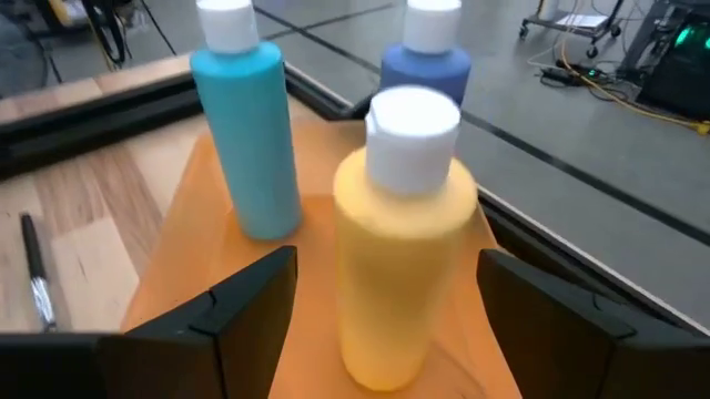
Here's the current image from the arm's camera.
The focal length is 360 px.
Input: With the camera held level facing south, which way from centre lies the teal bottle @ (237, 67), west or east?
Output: East.
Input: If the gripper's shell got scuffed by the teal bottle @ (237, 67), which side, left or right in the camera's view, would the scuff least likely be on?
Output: Right.
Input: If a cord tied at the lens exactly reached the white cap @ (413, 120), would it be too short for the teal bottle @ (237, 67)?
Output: Yes.
